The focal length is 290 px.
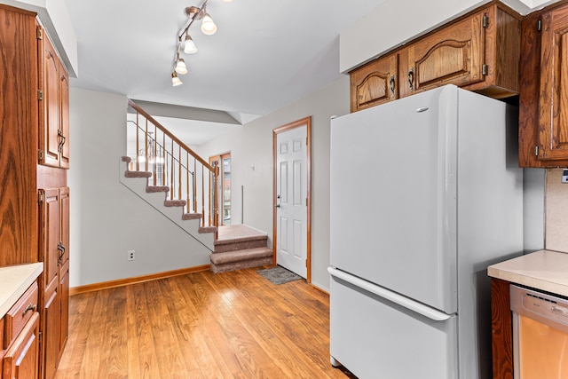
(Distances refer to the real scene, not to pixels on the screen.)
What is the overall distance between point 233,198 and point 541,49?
5.09 metres

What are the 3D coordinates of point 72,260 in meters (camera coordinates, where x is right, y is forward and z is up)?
(-2.41, 3.34, -0.81)

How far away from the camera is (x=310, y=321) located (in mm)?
2680

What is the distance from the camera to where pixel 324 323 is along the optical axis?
2.65 meters

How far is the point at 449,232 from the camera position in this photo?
4.30 feet

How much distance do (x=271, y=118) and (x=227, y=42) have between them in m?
2.24

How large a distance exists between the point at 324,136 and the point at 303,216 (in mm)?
1053

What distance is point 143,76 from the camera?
3.01m

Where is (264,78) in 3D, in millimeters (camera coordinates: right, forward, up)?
(-198, 3043, 1148)

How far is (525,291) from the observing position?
1.24 m

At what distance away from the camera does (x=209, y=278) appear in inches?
151

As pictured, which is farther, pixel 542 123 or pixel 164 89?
pixel 164 89

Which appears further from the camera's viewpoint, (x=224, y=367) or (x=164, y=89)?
(x=164, y=89)

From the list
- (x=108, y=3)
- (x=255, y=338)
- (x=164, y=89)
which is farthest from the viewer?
(x=164, y=89)

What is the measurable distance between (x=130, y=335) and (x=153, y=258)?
4.85ft

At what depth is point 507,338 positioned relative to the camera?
130 cm

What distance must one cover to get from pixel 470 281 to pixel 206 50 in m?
2.41

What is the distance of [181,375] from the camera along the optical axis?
6.38ft

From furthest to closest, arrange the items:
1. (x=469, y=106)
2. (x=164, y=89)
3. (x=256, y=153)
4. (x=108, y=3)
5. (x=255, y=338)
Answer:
(x=256, y=153) > (x=164, y=89) > (x=255, y=338) > (x=108, y=3) > (x=469, y=106)

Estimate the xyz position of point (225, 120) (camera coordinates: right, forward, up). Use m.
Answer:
(-1.04, 5.24, 1.23)

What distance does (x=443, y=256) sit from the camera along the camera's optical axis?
4.31ft

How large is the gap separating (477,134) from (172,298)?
3.14 meters

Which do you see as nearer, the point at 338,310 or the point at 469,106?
the point at 469,106
